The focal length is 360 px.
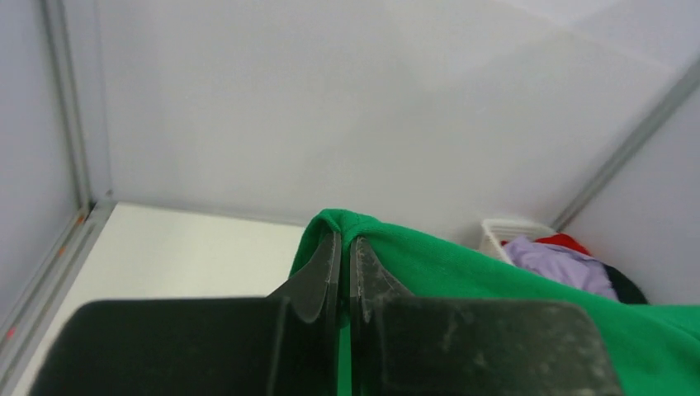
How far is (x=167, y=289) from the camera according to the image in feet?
2.094

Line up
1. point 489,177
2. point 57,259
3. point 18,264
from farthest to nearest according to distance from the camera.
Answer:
point 489,177, point 57,259, point 18,264

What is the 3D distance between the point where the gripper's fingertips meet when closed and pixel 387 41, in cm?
58.4

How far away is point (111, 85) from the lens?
24.61 inches

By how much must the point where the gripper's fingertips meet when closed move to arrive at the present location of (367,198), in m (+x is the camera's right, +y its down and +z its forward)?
(0.047, -0.019, 0.723)

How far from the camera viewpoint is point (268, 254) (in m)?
0.772

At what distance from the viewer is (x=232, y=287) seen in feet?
2.239

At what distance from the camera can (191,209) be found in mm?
815

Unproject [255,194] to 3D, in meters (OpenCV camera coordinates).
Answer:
(-0.216, -0.010, 0.815)

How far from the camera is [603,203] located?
942 mm

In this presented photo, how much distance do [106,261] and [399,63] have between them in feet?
2.144

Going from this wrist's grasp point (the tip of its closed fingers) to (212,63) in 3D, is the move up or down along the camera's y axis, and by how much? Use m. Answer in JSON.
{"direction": "up", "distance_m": 0.256}

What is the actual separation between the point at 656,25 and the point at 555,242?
1.755 feet

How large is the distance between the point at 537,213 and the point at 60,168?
3.703ft

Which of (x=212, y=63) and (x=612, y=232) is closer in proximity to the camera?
(x=212, y=63)

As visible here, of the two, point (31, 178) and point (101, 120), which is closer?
point (31, 178)

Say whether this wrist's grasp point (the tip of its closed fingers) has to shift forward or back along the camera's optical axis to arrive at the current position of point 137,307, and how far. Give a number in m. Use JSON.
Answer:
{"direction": "back", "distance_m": 0.116}

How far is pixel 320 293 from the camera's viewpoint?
0.282ft

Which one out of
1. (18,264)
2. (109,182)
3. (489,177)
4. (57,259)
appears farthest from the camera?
(489,177)

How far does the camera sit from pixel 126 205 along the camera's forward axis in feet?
2.486

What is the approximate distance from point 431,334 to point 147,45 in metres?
0.711

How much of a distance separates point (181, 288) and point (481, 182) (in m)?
0.719

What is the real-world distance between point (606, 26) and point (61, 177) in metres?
1.079

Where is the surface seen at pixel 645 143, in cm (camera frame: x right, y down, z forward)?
(72.3, -13.6, 86.3)

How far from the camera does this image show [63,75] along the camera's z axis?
1.920 ft

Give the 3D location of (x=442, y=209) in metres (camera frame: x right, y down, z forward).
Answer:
(0.245, 0.030, 0.939)

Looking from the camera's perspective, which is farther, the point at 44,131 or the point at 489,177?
the point at 489,177
